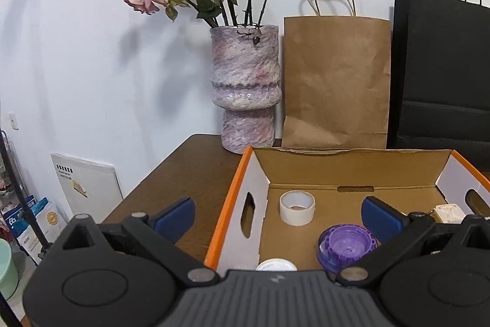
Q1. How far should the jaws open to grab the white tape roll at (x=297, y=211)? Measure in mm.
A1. Around 43 mm.

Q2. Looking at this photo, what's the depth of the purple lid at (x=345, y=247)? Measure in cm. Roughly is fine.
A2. Around 24 cm.

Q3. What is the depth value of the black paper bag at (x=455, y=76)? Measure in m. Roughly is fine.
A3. Around 0.37 m.

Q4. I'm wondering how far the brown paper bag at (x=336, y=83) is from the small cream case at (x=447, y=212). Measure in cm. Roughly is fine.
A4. Around 29 cm.

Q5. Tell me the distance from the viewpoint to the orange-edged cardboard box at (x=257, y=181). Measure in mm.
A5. Around 340 mm.

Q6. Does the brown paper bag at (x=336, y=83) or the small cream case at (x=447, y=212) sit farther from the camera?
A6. The brown paper bag.

